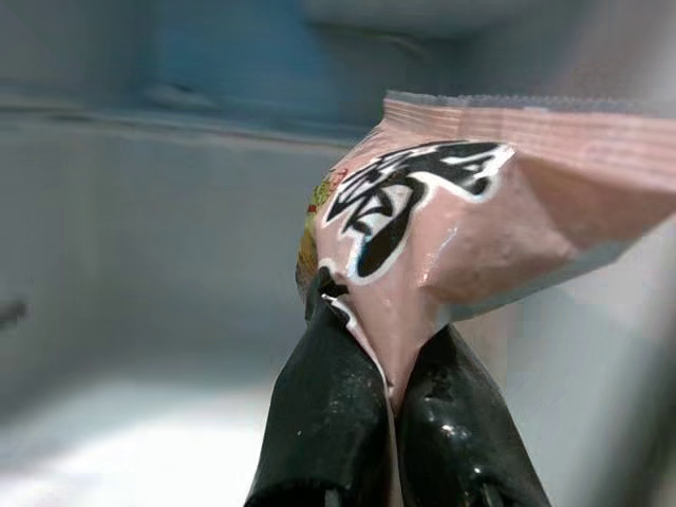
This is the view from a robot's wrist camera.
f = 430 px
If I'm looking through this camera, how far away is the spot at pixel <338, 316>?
Estimated at 6.7 centimetres.

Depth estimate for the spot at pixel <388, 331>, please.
Maybe 6.2 centimetres.

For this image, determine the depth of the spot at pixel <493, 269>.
I'd say 6.1 centimetres.

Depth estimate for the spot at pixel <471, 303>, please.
About 6.4 centimetres.

